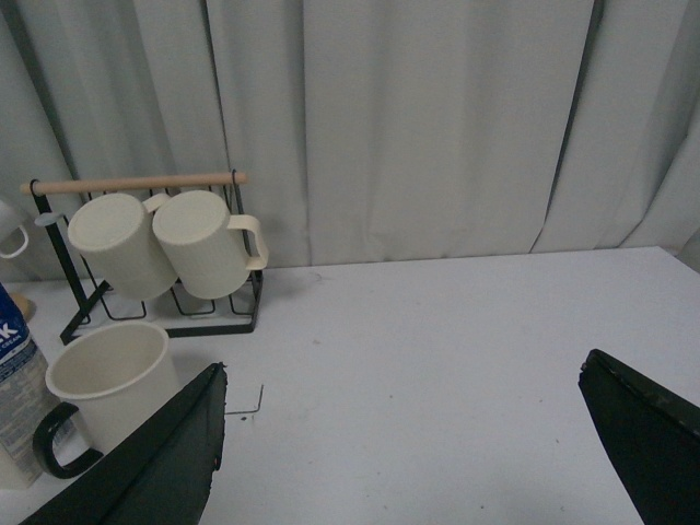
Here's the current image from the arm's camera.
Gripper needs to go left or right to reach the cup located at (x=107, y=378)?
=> left
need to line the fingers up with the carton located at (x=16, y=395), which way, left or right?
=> left
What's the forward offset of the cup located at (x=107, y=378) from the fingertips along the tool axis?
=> 21.9 centimeters
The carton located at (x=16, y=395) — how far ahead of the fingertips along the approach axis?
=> 15.6 centimeters
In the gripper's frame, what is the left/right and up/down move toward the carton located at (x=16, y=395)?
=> left 25.9 centimeters, down 17.5 centimeters
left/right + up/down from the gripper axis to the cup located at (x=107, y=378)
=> left 23.4 centimeters, down 22.1 centimeters
